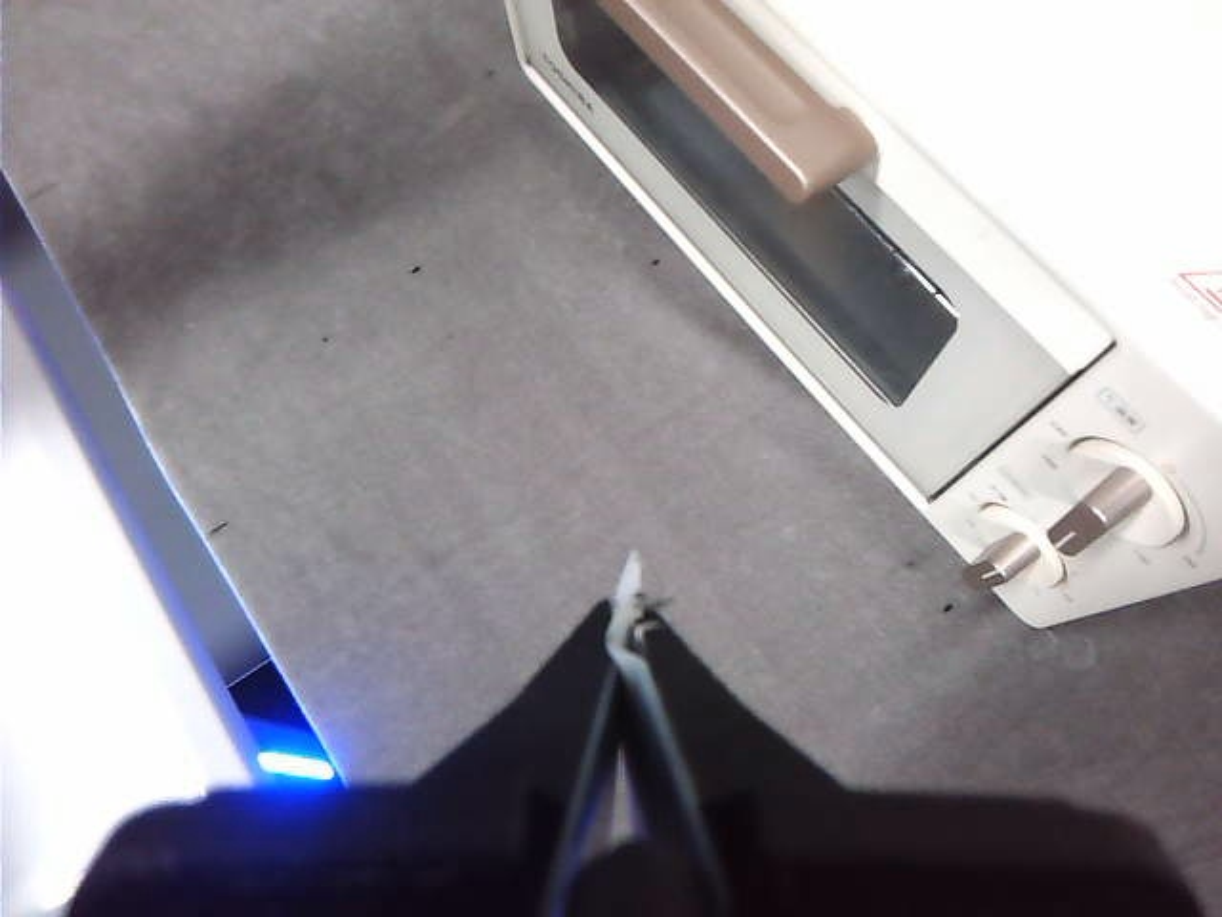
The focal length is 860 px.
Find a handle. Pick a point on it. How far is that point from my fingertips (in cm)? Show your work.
Where the fingertips would meet: at (625, 621), depth ≈ 13.4 cm
Handle: at (804, 142), depth ≈ 22.4 cm
Forward = object depth - fingertip depth = 22.4 - 13.4 = 9.0 cm
Right of the fingertips ≈ 4.6 cm
Down from the fingertips ≈ -10.7 cm
Straight-line distance = √(forward² + right² + down²) = √(9.0² + 4.6² + (-10.7)²) = 14.7 cm
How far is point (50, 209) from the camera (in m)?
0.454
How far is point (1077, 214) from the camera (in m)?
0.206
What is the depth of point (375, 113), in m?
0.466
